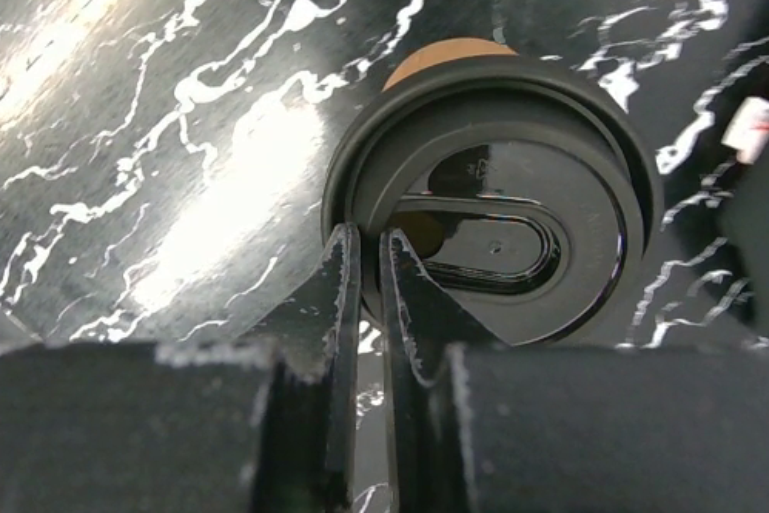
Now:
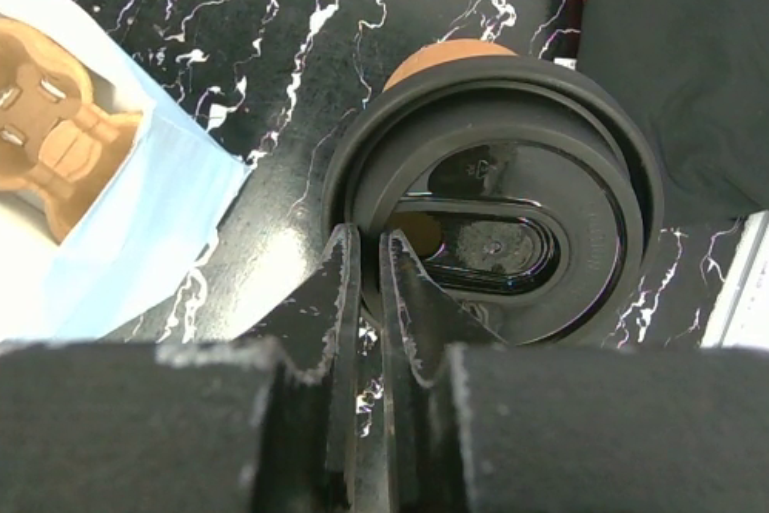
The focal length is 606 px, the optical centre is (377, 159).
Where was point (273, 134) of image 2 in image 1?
[363, 63]
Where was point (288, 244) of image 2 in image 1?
hidden
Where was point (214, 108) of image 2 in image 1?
[301, 4]
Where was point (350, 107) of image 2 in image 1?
hidden
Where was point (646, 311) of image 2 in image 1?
hidden
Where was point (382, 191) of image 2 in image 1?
moved
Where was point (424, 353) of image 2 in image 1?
on the gripper
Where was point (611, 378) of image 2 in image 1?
on the gripper
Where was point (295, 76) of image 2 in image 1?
out of view
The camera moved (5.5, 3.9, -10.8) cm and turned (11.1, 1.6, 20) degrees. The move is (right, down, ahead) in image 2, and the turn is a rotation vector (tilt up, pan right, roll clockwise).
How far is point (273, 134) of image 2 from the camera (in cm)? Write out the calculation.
Match in image 1: (363, 63)
Lens distortion: small
Without the rotation = (363, 63) rotated by (-11.1, -1.6, -20) degrees = (335, 192)
Shift in x = 335 - 273 = 62 px
Pixels from centre = 335 - 377 = -42 px
Depth = (focal length · move right - pixels from centre · move ahead) / shift = (606 · 5.5 - (-42) · (-10.8)) / 62 = (3333 - 453.6) / 62 = 2879.4 / 62 = 46.4 cm
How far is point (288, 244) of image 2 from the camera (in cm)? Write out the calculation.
Match in image 1: hidden, so can't triangulate
Estimated depth ≈ 45.7 cm
